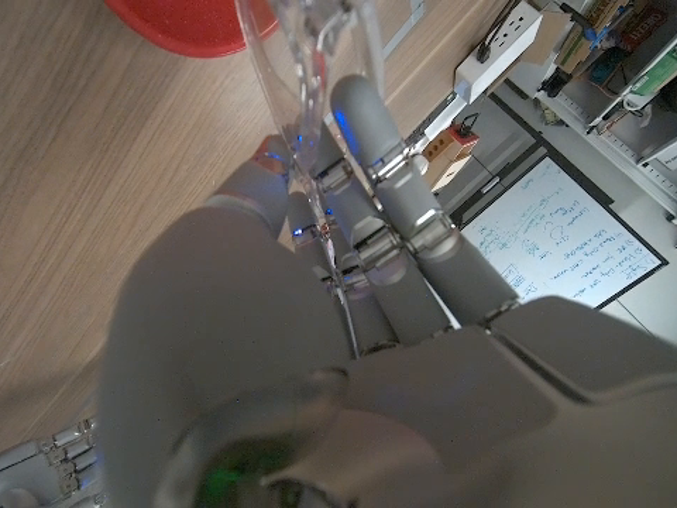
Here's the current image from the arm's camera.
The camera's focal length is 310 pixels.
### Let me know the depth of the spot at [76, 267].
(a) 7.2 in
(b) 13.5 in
b

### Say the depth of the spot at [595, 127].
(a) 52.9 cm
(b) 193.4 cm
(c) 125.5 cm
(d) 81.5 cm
b

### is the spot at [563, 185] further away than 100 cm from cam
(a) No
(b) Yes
b

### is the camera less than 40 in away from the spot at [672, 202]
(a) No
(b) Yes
a

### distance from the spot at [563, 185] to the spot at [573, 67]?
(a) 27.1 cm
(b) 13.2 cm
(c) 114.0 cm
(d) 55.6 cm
d

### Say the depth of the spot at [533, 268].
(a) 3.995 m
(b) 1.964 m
b

